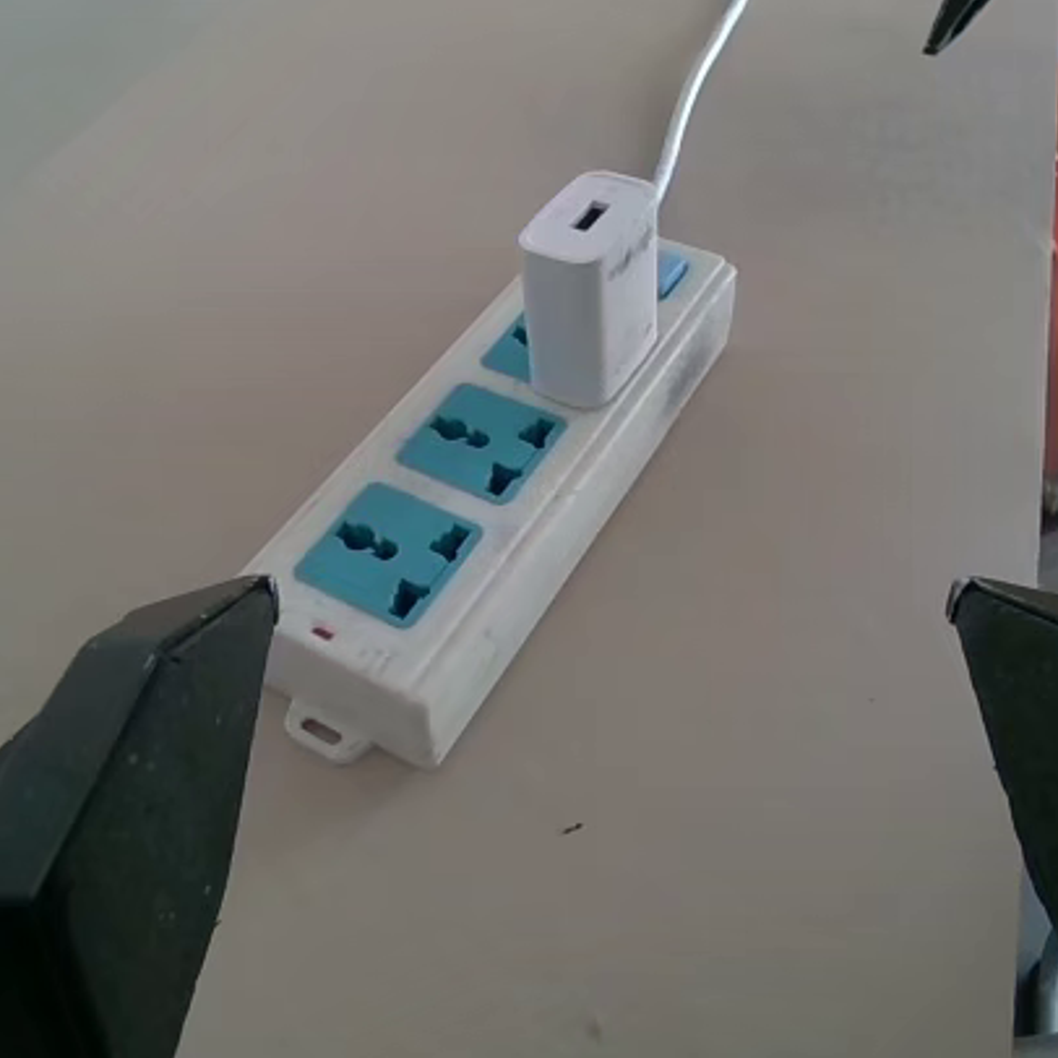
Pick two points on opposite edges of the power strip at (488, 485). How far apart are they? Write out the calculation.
True span ≈ 6.4 cm
Edges: (389, 417), (584, 551)
Span in pixels = √((584 - 389)² + (551 - 417)²) = 237 px
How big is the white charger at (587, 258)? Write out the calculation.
True span ≈ 5.9 cm
Edges: (587, 173), (587, 407)
Span in pixels = 407 - 173 = 234 px
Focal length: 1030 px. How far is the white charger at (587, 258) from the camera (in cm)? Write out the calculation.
Depth = focal length × true span / span in pixels = 1030 × 5.9 / 234 = 26.0 cm
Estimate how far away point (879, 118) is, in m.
0.42
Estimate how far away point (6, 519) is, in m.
0.30
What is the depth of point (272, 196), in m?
0.40
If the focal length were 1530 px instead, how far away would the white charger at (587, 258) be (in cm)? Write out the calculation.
Depth = focal length × true span / span in pixels = 1530 × 5.9 / 234 = 38.6 cm
